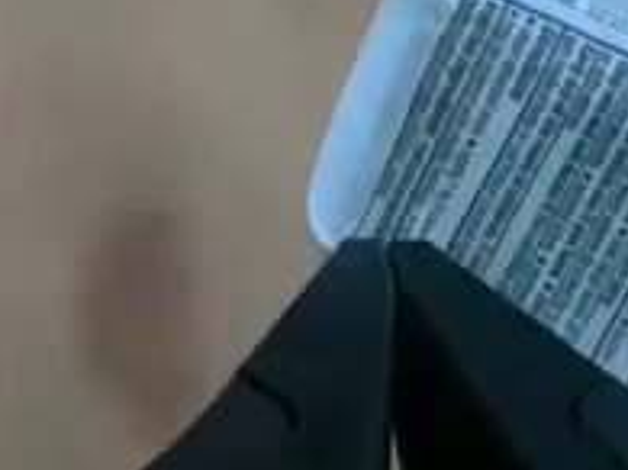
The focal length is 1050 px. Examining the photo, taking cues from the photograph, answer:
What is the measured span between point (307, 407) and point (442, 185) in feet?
0.145

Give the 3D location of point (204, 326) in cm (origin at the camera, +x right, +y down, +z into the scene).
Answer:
(-1.6, 1.3, 15.3)

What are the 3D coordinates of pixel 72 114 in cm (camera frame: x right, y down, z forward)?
(-3.8, -1.9, 16.4)

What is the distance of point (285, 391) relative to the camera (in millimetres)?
73

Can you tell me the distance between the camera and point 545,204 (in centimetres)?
10.8

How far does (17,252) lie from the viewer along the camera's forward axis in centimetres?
16.0

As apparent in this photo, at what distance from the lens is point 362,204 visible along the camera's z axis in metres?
0.112

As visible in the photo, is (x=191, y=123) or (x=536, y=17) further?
(x=191, y=123)

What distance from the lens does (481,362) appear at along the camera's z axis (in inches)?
3.08

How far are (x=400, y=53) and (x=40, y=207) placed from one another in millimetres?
75

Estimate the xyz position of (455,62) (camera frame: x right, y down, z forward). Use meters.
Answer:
(0.015, -0.018, 0.108)

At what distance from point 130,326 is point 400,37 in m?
0.067

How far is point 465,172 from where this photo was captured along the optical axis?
10.9 centimetres

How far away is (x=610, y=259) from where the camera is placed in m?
0.107

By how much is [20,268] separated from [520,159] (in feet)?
0.278

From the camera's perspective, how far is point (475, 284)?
94 millimetres

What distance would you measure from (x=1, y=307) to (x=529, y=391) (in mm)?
105

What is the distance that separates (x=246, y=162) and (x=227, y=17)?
0.081 feet

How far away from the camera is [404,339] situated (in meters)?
0.087
